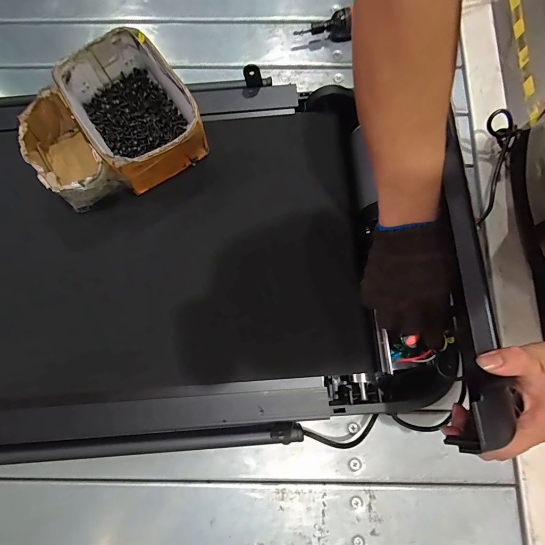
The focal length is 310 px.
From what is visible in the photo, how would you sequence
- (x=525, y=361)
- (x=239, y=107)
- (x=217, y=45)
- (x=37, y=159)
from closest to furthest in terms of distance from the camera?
(x=525, y=361), (x=37, y=159), (x=239, y=107), (x=217, y=45)

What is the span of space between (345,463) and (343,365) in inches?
6.44

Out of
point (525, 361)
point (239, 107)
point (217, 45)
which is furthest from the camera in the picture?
point (217, 45)

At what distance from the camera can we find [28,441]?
0.382 meters

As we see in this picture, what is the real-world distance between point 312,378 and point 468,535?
0.322 metres

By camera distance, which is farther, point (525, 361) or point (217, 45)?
point (217, 45)

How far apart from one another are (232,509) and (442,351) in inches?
14.24

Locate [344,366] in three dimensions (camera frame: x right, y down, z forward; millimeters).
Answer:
(93, 124, 405)

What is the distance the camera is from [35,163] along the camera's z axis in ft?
1.290

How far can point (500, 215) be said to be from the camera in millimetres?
574

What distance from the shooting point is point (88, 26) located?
632 millimetres

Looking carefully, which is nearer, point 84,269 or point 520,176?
point 84,269

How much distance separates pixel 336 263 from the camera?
1.702 feet

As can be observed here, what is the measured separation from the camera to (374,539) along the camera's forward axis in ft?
1.391

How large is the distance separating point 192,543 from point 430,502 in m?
0.343

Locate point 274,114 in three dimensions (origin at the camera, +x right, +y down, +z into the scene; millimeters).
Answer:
(1, -244, 499)

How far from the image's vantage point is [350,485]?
0.441 meters

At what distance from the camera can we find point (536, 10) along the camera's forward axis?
157.9 centimetres

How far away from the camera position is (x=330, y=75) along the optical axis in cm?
61.0

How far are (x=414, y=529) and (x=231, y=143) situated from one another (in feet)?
2.036

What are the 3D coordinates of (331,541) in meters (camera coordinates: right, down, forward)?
(0.082, 0.380, 0.421)

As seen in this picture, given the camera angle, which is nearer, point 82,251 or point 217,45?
point 82,251

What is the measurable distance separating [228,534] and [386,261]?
43.0cm
